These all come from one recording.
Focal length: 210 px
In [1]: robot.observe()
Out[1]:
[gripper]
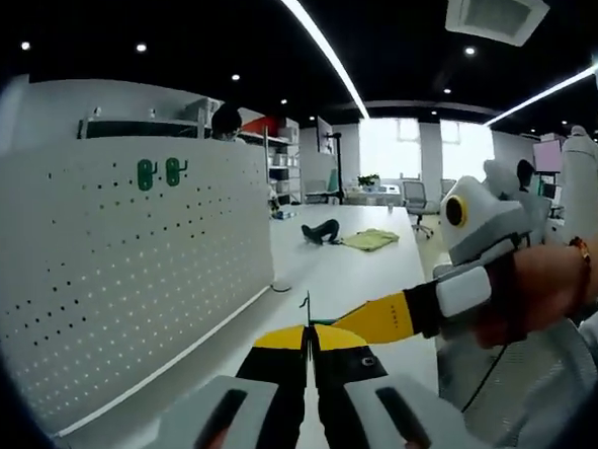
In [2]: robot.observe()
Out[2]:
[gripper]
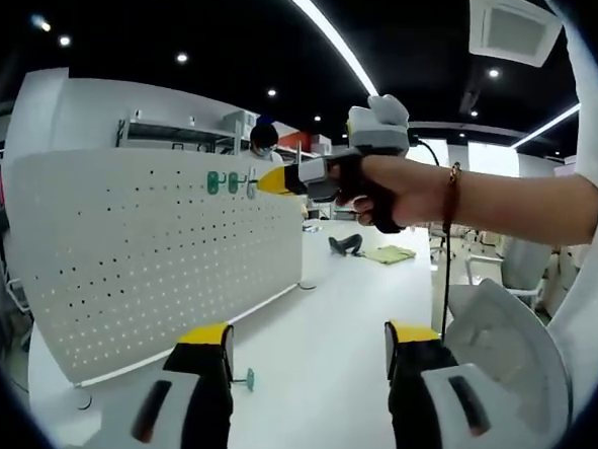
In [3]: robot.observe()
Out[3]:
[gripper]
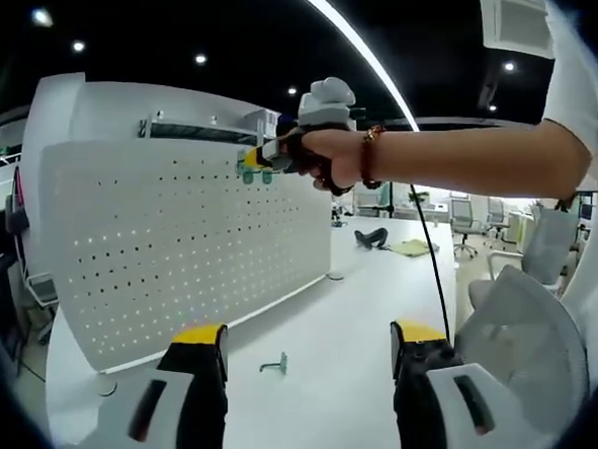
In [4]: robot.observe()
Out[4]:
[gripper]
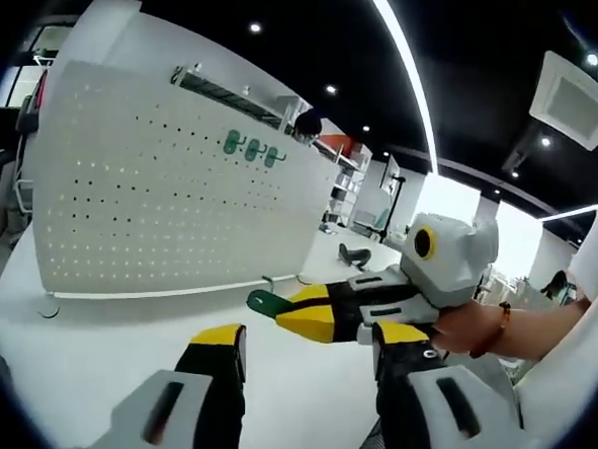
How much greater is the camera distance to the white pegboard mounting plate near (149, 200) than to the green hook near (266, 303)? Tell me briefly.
Roughly 11.6 cm.
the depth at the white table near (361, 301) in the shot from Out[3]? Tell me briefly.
Roughly 51.0 cm.
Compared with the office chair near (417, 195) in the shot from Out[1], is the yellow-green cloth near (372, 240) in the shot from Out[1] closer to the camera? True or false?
True
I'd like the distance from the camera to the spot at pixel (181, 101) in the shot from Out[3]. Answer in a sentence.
The spot at pixel (181, 101) in the shot from Out[3] sits about 229.0 cm away.
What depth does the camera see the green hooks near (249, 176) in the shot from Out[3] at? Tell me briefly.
Depth: 42.1 cm.
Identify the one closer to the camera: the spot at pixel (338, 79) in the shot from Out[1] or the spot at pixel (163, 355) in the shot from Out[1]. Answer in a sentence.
It looks like the spot at pixel (163, 355) in the shot from Out[1] is nearer.
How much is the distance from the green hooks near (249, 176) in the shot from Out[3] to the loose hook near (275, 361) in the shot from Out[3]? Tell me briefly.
Just about 35.4 cm.
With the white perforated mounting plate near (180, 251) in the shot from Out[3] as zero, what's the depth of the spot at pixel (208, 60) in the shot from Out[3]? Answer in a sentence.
My estimate is 182.4 cm.
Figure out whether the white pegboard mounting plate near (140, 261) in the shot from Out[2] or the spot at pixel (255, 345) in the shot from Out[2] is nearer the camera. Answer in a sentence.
The nearer one is the white pegboard mounting plate near (140, 261) in the shot from Out[2].
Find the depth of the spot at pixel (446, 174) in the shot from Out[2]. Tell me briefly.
15.9 cm from the camera.
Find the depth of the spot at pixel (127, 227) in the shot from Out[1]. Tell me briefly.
Close to 22.6 cm.
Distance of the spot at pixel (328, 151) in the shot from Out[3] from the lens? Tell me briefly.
Roughly 23.4 cm from the viewpoint.
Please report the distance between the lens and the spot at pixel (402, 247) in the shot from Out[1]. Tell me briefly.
Approximately 79.6 cm.
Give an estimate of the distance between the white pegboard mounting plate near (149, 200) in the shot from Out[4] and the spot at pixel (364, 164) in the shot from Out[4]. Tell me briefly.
Looks like 521.4 cm.
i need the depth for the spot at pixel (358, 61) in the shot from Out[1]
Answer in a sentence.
Its depth is about 273.1 cm.
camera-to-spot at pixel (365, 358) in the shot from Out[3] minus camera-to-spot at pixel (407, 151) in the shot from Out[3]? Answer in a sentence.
It's 12.8 cm farther away.
